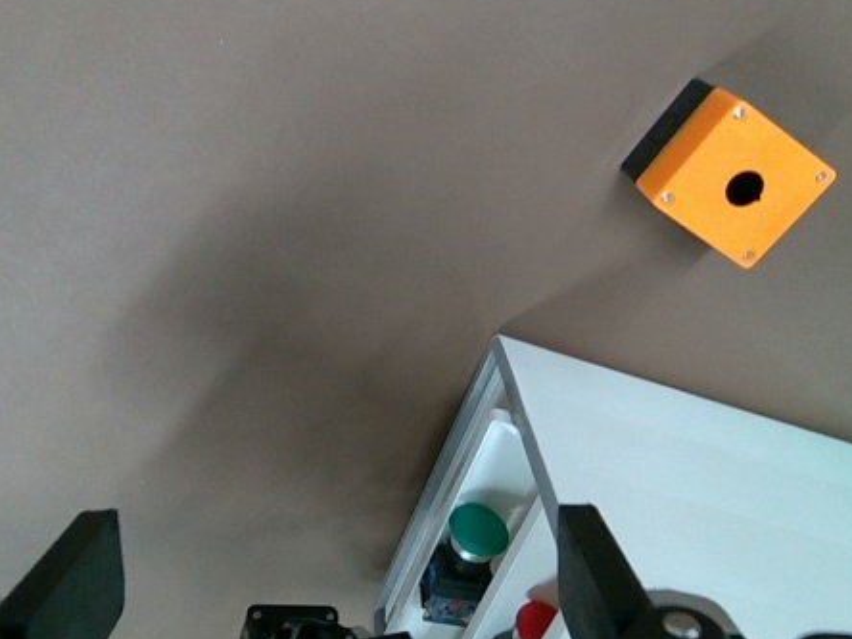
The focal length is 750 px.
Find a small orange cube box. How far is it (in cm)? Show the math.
Location: (714, 165)
Opposite edges: (658, 120), (791, 224)
Size in the image = √((791 - 658)² + (224 - 120)²) = 169 px
True size ≈ 9.7 cm
Depth = focal length · true size / size in the image = 750 · 9.7 / 169 = 43.0 cm
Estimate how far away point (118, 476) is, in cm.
56.8
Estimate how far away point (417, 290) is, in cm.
50.4
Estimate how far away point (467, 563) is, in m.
0.459
